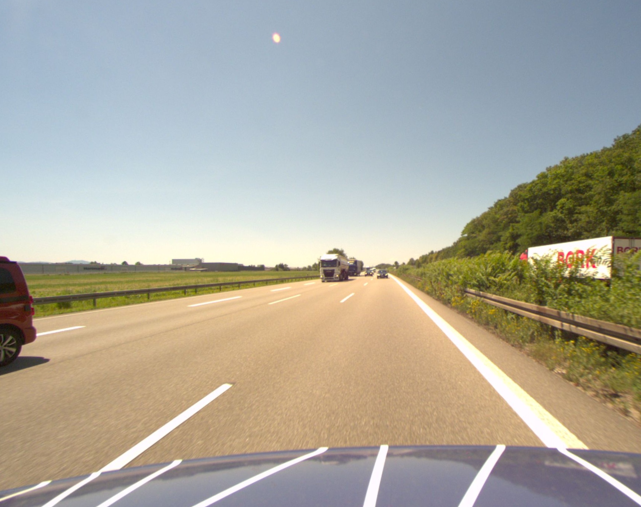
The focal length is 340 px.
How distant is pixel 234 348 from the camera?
26.0 ft

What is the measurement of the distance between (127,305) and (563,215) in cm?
6953

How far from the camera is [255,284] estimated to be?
135 ft

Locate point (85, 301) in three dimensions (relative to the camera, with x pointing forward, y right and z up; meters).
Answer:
(19.37, -11.19, -2.45)

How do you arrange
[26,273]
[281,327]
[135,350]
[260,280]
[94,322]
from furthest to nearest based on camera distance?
[260,280] → [94,322] → [281,327] → [135,350] → [26,273]

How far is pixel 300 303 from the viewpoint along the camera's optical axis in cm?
1775

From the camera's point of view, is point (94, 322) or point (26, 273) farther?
point (94, 322)

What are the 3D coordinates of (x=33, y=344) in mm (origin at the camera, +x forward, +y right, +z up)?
(7727, -5373, -1801)

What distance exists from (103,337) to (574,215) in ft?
249

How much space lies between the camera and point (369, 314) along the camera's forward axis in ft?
40.5

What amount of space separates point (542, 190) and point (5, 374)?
7739cm

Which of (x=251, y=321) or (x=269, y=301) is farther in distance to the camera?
(x=269, y=301)

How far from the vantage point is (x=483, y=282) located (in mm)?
10118

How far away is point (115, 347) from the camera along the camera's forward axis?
9.05 metres

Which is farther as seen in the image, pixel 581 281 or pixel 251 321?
pixel 251 321

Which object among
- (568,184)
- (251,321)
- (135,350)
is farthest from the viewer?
(568,184)

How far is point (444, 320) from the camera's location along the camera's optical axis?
9987 mm

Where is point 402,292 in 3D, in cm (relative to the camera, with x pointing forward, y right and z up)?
(2192, 553, -259)

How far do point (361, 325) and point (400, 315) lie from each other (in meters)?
2.25

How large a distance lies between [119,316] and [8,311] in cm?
906

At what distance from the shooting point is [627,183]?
43279 millimetres

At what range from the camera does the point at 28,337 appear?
303 inches

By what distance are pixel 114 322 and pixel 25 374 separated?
730cm
